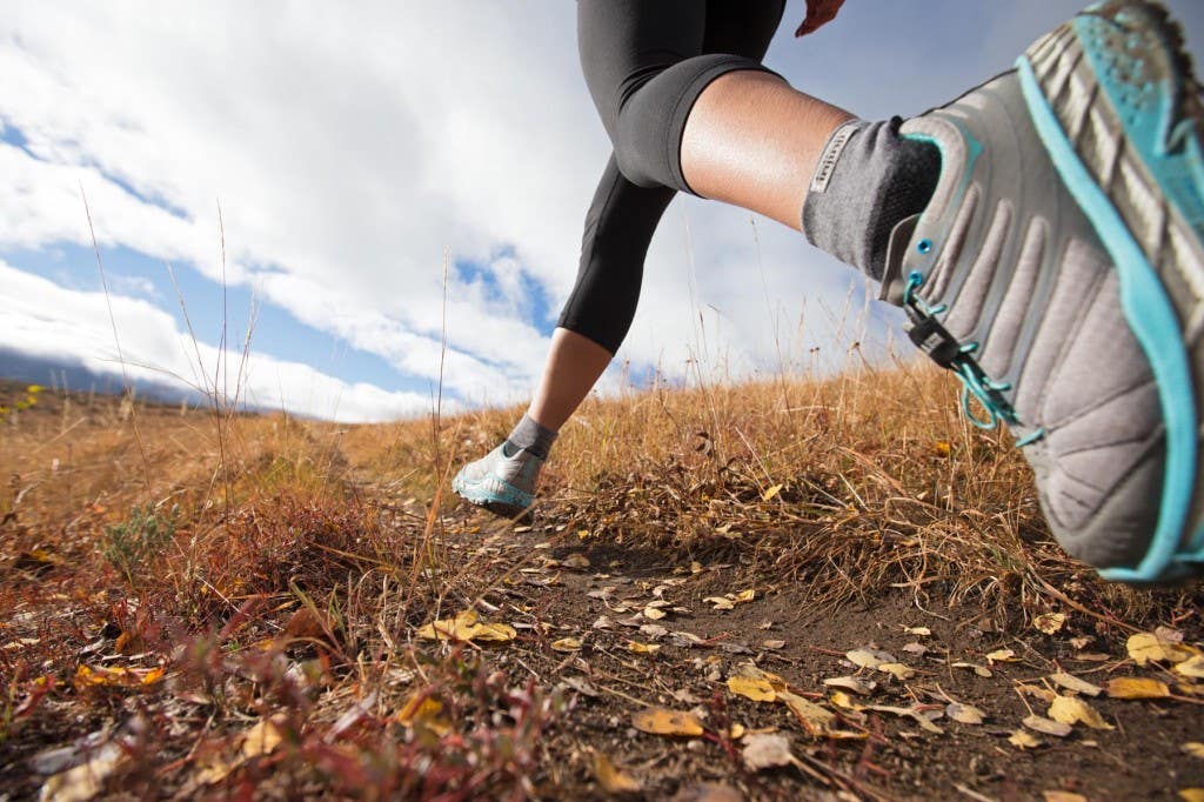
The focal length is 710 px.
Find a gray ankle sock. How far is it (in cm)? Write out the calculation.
Position in the image: (867, 191)
Edge pixels: (830, 253), (902, 120)
Span in the image = sqrt((902 - 830)^2 + (253 - 120)^2) = 151 px
Real span ≈ 8.1 cm
Distance from the camera = focal length * real span / span in the image = 710 * 8.1 / 151 = 38.1 cm
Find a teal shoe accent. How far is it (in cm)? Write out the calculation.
Position in the image: (1146, 332)
Edge pixels: (1023, 57), (1197, 559)
Span in the image = sqrt((1197 - 1023)^2 + (559 - 57)^2) = 531 px
Real span ≈ 23.5 cm
Distance from the camera = focal length * real span / span in the image = 710 * 23.5 / 531 = 31.4 cm
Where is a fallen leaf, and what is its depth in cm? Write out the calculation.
Position in the image: (466, 630)
Edge pixels: (417, 628), (516, 633)
Span in the image = sqrt((516 - 417)^2 + (633 - 628)^2) = 99 px
Real span ≈ 6.8 cm
Distance from the camera = focal length * real span / span in the image = 710 * 6.8 / 99 = 48.8 cm
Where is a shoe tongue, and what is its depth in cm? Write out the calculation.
Position in the image: (897, 260)
Edge pixels: (888, 301), (905, 216)
Span in the image = sqrt((905 - 888)^2 + (301 - 216)^2) = 87 px
Real span ≈ 4.7 cm
Distance from the camera = focal length * real span / span in the image = 710 * 4.7 / 87 = 38.4 cm
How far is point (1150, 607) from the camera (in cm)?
55.2
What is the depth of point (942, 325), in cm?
38.8
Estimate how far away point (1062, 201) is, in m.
0.342
